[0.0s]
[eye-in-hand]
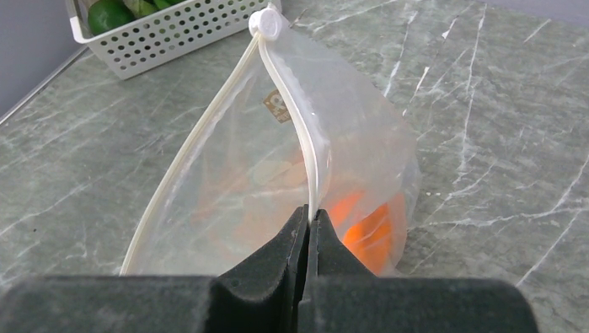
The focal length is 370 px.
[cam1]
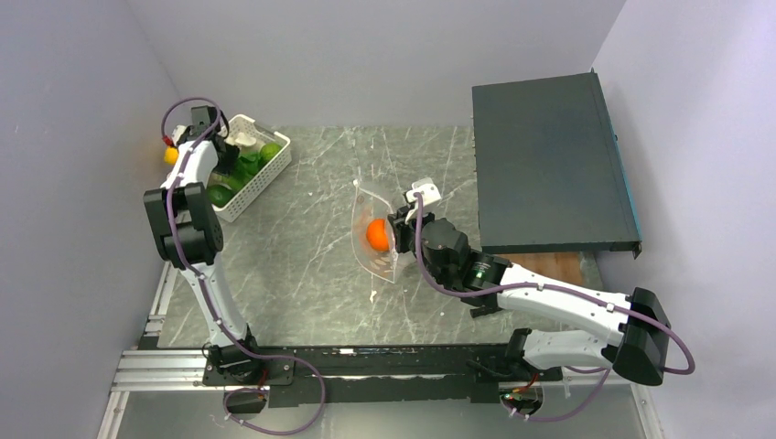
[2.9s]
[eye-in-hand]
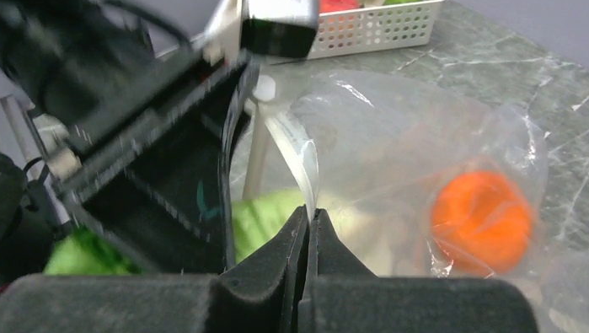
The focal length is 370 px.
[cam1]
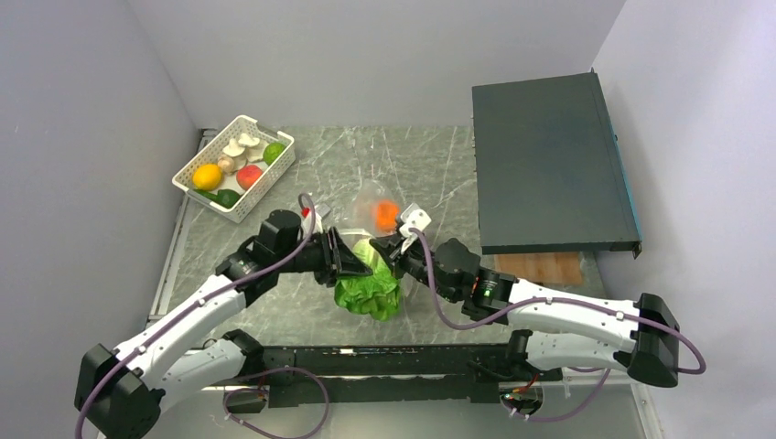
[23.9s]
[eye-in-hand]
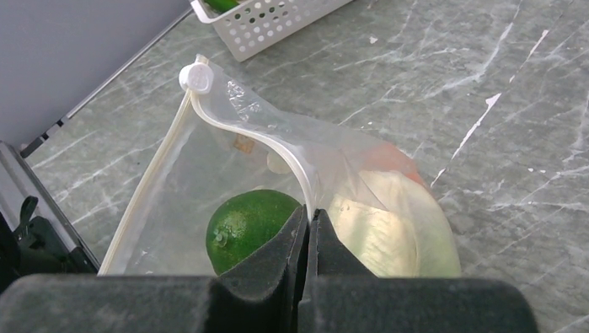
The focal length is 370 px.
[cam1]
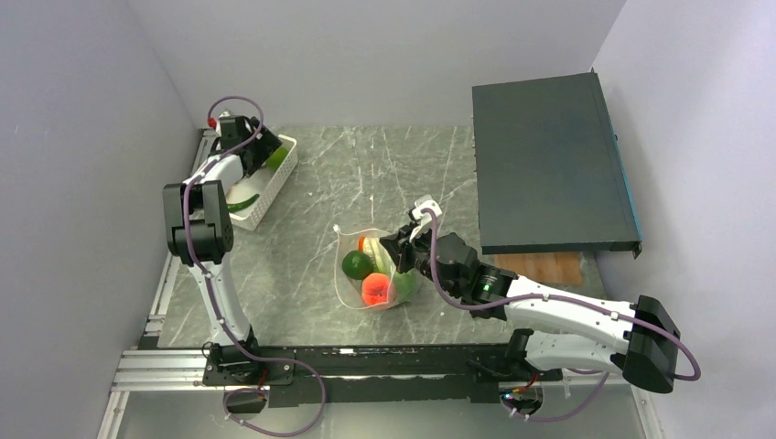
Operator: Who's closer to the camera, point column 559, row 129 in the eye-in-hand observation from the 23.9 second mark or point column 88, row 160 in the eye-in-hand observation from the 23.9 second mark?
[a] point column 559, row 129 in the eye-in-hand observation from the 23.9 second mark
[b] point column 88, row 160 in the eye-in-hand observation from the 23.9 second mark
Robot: [a] point column 559, row 129 in the eye-in-hand observation from the 23.9 second mark
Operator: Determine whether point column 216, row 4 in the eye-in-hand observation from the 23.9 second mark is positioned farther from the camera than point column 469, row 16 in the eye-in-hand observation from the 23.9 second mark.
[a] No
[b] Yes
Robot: [b] Yes
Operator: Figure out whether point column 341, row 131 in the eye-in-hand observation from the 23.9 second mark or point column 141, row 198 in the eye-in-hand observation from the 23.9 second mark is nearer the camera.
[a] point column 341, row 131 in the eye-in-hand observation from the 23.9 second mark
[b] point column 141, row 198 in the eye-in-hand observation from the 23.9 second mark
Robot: [b] point column 141, row 198 in the eye-in-hand observation from the 23.9 second mark
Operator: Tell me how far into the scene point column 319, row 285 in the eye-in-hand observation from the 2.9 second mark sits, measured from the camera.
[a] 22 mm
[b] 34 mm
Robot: [b] 34 mm
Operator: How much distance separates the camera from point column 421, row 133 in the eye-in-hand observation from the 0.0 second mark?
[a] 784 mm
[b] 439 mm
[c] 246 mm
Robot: [b] 439 mm
